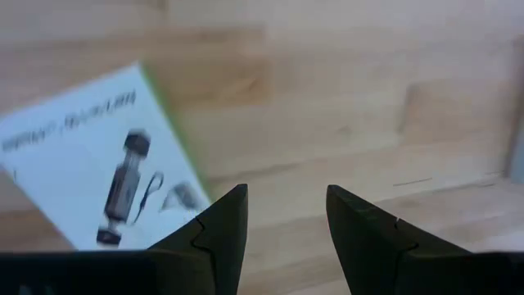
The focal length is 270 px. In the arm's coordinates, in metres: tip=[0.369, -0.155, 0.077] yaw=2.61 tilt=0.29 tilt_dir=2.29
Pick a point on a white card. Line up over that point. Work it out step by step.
White card: pixel (90, 164)
Where the gripper would land: (253, 139)
Gap right in the image ≈ -0.092 m
Gap up in the image ≈ -0.005 m
Image right, in the arm's axes = (cos(yaw), sin(yaw)) = (cos(2.61), sin(2.61)) = (-0.862, 0.507)
Image up, in the arm's axes = (-sin(yaw), cos(yaw)) = (-0.507, -0.862)
Move = gap right * image right + gap up * image up = -0.092 * (-0.862, 0.507) + (-0.005) * (-0.507, -0.862) = (0.082, -0.042) m
New position = tip + move = (0.369, -0.155) + (0.082, -0.042) = (0.451, -0.197) m
Distance to move = sqrt(0.082^2 + (-0.042)^2) = 0.092 m
Lined up to begin with (within 0.02 m)? 0.092 >= 0.02, so no
